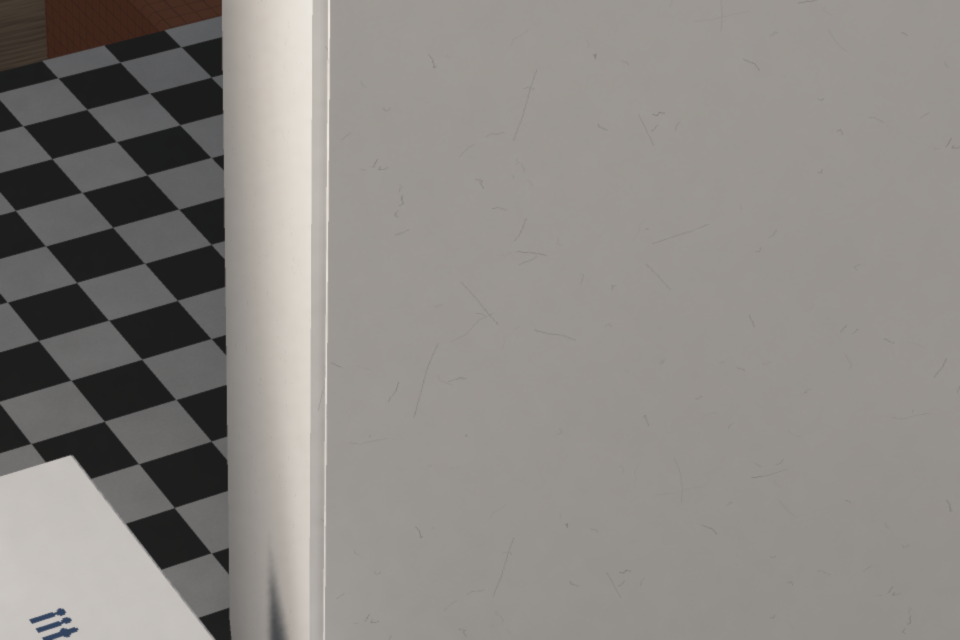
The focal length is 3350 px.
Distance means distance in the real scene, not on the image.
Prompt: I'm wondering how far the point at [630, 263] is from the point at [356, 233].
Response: 4.8cm

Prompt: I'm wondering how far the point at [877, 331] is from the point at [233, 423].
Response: 34.0cm

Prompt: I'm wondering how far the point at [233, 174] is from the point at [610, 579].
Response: 25.5cm

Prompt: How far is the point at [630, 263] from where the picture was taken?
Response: 57.8cm

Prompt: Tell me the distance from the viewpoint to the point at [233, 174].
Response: 84.2cm

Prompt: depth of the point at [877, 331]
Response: 59.3cm

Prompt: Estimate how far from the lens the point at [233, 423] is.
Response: 90.3cm

